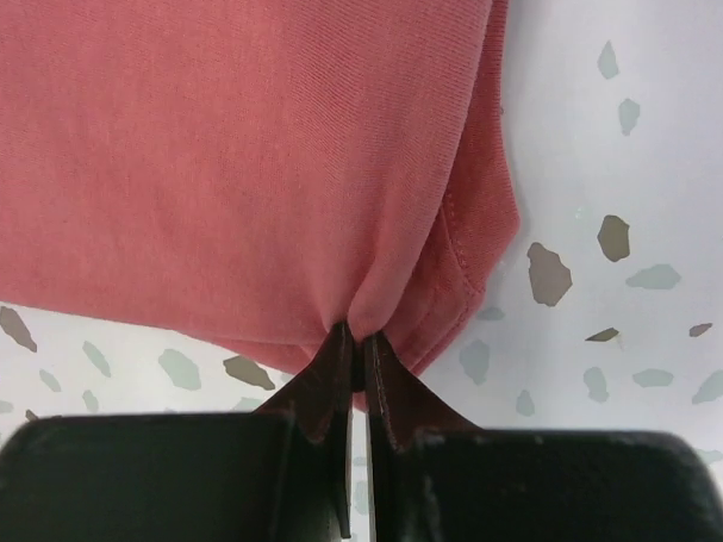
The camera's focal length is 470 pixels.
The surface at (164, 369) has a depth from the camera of 178 mm.
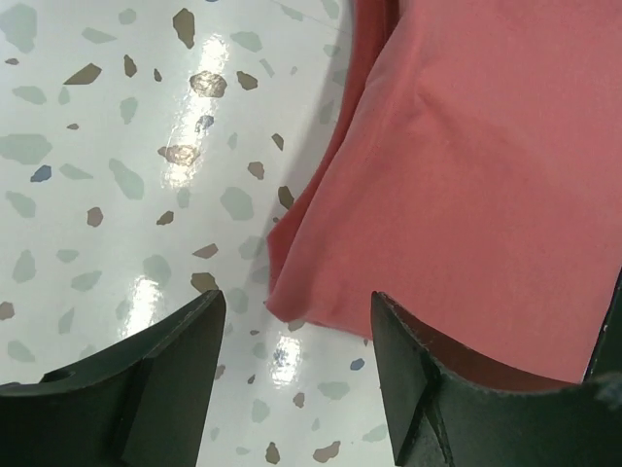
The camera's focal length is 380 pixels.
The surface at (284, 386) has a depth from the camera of 234 mm.
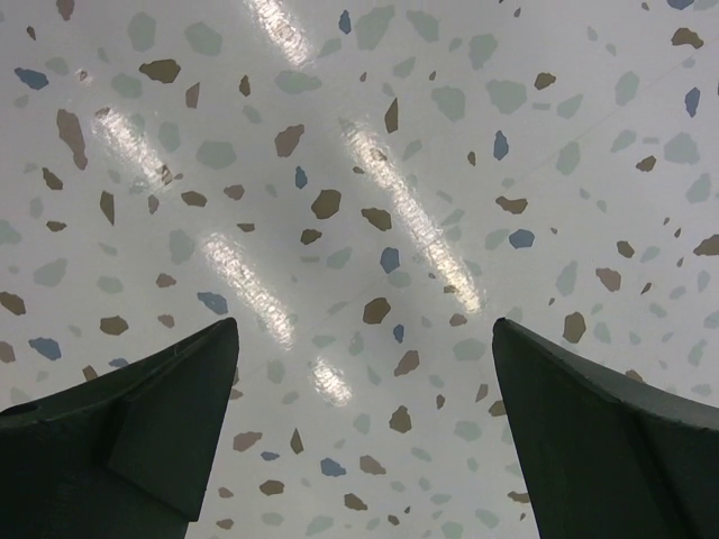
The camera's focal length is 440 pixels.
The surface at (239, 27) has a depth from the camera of 229 mm.
